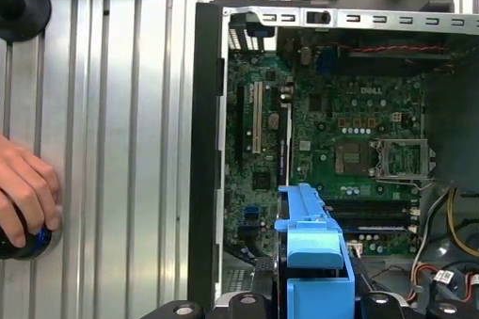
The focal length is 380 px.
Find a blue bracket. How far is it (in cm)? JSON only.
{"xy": [319, 301], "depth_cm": 11.4}
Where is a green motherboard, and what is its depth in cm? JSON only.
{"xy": [338, 121], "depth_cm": 45.2}
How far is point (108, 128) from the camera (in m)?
0.47
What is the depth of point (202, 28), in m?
0.30
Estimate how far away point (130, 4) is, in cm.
47.5
